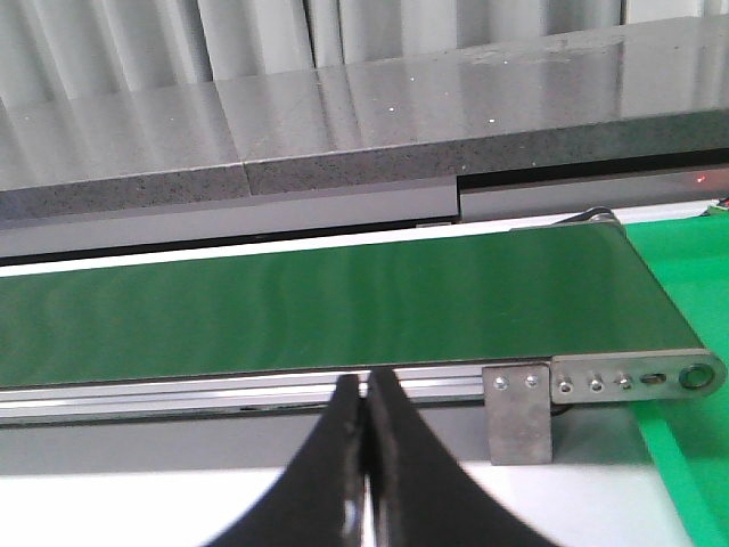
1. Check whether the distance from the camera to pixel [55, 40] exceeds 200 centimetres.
no
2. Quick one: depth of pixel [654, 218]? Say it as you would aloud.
fifty-six centimetres
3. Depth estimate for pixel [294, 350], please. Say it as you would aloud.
thirty-three centimetres
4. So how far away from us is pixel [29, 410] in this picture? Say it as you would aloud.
thirty-four centimetres
